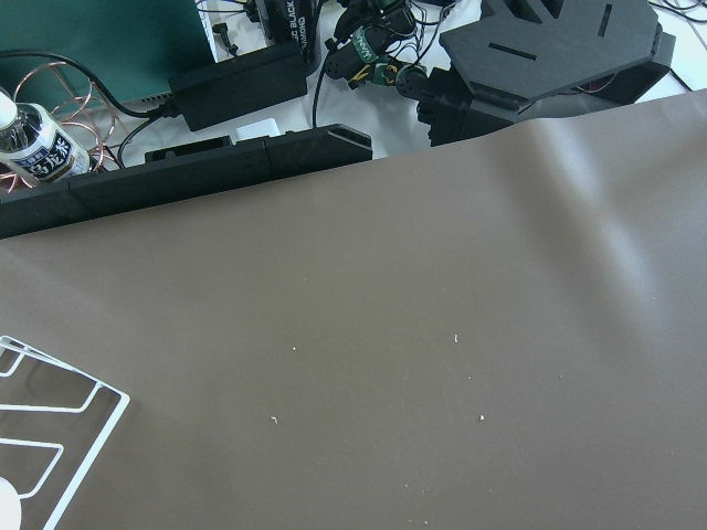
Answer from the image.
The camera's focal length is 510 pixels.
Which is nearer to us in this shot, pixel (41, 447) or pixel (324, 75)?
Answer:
pixel (41, 447)
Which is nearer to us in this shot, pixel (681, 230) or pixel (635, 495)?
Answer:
pixel (635, 495)
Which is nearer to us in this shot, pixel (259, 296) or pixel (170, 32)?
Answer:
pixel (259, 296)
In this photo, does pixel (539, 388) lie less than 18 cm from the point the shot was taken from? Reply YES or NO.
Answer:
NO.
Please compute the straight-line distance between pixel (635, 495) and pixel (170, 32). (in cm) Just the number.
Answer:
67.3
